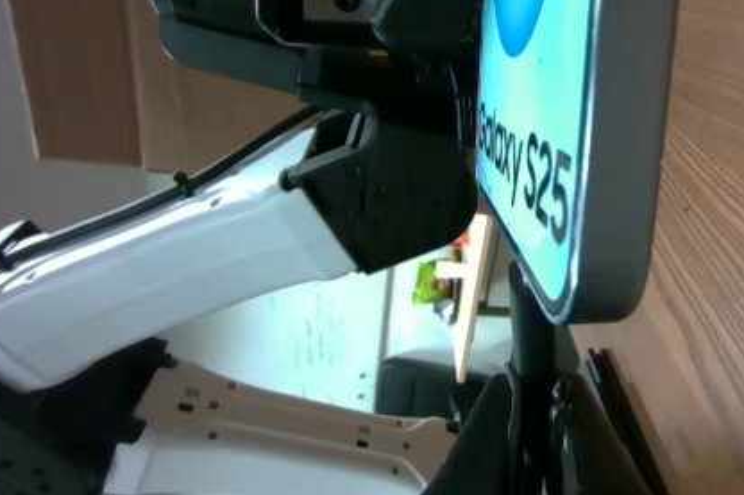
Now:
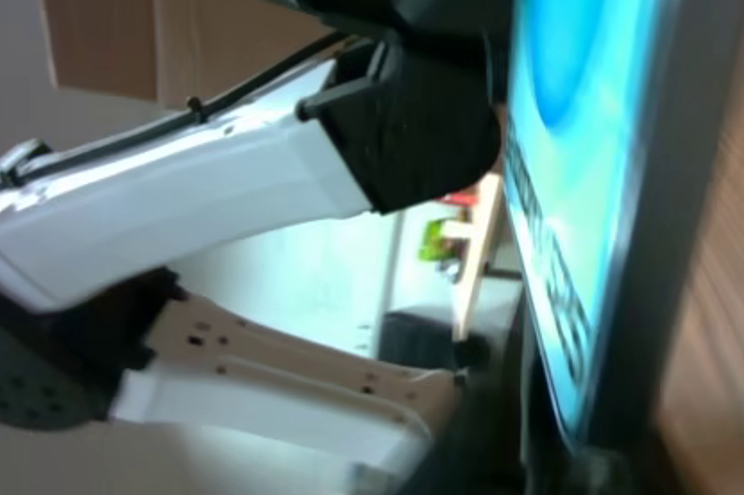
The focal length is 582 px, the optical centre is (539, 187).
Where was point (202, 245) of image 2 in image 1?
[192, 314]
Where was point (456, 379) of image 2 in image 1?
[449, 426]
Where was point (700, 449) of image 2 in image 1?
[697, 479]
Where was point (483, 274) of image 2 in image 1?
[478, 312]
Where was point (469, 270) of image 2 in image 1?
[464, 309]
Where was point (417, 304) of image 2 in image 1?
[414, 349]
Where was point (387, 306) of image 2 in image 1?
[384, 353]
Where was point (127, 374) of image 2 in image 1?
[119, 447]
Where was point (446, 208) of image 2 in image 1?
[436, 251]
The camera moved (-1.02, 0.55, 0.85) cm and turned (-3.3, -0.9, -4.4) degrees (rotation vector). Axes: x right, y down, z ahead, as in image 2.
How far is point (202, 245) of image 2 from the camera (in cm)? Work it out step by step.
Match in image 1: (192, 314)
Lens distortion: small
With the camera's turn undone = (192, 314) rotated by (3.3, 0.9, 4.4) degrees = (200, 252)
Disparity in y = 252 − 245 = 7 px, too small to triangulate
Estimated depth ≈ 26.5 cm
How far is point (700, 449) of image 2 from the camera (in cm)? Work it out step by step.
Match in image 1: (697, 479)
Lens distortion: small
With the camera's turn undone = (697, 479) rotated by (3.3, 0.9, 4.4) degrees = (681, 450)
Disparity in x = 681 − 700 = -19 px
Pixels from centre = 681 − 539 = 142 px
Depth = (focal length × move right − pixels from centre × move ahead) ÷ disparity = (582 × (-1.02) − 142 × 0.85) ÷ (-19) = (-593.64 − 120.7) ÷ (-19) = -714.34 ÷ (-19) = 37.6 cm
